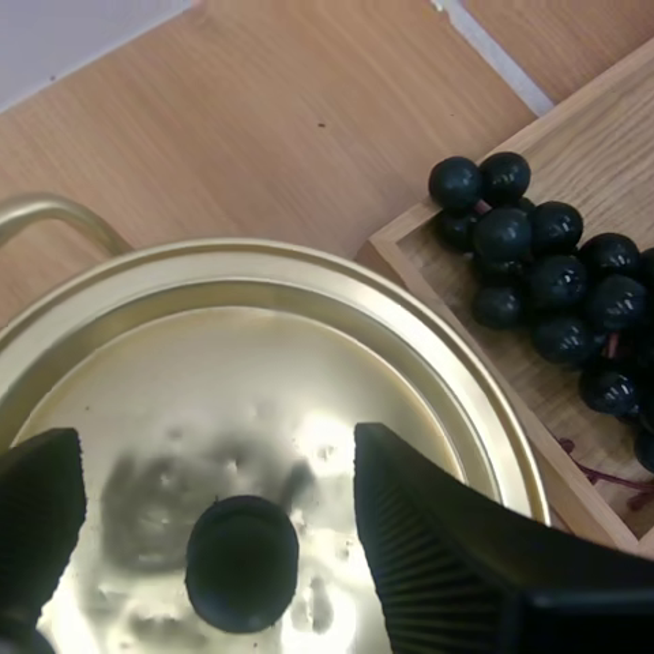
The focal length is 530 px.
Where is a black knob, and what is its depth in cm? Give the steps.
Position in the image: (240, 562)
Edges: (185, 560), (297, 567)
Span in pixels = sqrt((297 - 185)^2 + (567 - 560)^2) = 112 px
Physical span: about 2.4 cm
Distance = focal length * physical span / span in pixels = 530 * 2.4 / 112 = 11.4 cm
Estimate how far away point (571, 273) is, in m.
0.189
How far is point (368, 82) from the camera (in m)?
0.257
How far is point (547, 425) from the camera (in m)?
0.218
